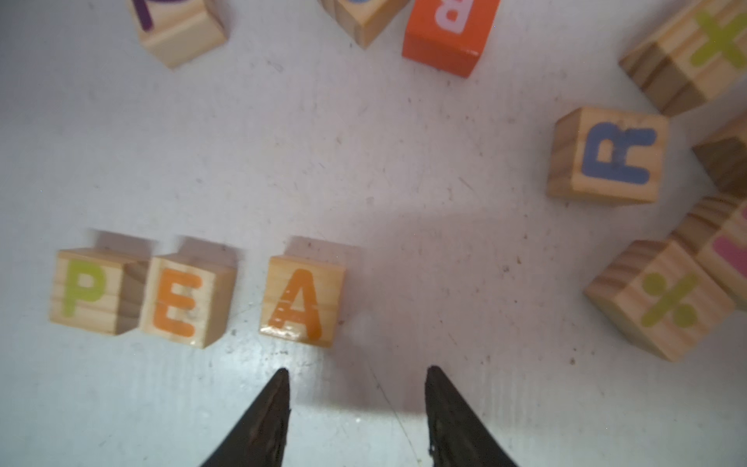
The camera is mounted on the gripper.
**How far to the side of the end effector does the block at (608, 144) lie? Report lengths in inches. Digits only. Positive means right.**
3.5

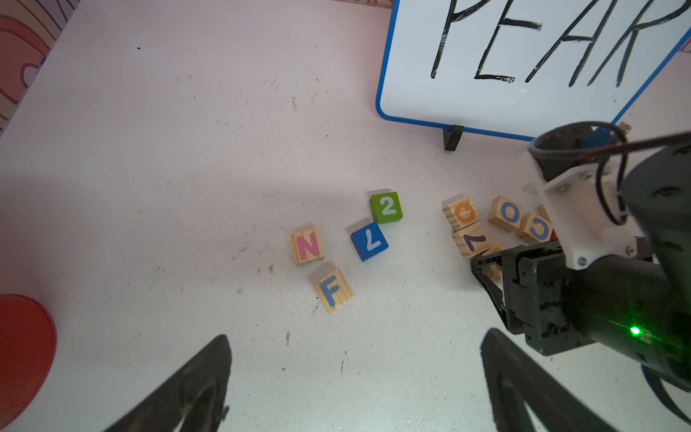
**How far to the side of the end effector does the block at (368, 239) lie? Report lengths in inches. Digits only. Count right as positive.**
0.9

